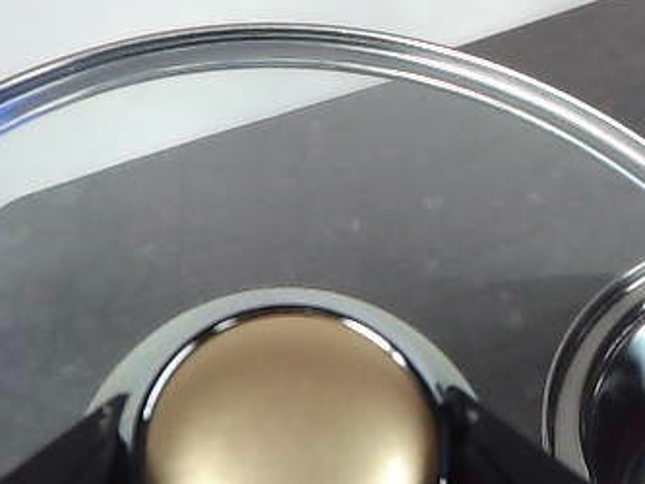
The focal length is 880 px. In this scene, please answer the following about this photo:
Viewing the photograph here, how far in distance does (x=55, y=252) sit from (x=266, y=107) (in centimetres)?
25.0

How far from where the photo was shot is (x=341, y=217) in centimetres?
73.7

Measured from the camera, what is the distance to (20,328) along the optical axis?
0.754 metres

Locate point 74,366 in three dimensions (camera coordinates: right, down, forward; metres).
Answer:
(-0.199, 0.101, 0.701)

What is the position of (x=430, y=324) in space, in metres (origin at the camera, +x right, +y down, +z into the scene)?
(0.077, 0.058, 0.626)

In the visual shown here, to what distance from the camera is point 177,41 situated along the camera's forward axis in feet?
0.495

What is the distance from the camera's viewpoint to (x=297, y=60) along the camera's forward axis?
6.31 inches

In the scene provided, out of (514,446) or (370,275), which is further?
(370,275)

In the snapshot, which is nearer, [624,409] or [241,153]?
[624,409]

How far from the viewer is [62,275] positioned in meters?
0.788

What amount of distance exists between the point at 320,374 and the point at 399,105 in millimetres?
737

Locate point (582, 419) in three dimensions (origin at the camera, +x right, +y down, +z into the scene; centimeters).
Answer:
(11.4, 7.8, 39.2)

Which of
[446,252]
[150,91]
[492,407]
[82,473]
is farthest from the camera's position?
[150,91]

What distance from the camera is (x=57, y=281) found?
2.573 ft

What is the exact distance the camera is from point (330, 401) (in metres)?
0.108

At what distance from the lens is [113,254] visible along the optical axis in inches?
31.06

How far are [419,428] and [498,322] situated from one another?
0.515 meters

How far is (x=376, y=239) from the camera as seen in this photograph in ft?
2.314

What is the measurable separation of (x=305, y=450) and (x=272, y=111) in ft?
2.602

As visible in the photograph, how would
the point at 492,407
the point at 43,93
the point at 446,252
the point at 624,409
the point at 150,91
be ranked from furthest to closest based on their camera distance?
the point at 150,91 → the point at 446,252 → the point at 492,407 → the point at 624,409 → the point at 43,93

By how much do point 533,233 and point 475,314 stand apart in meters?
0.086

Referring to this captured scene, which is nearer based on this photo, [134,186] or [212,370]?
[212,370]

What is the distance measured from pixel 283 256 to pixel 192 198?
13.8cm
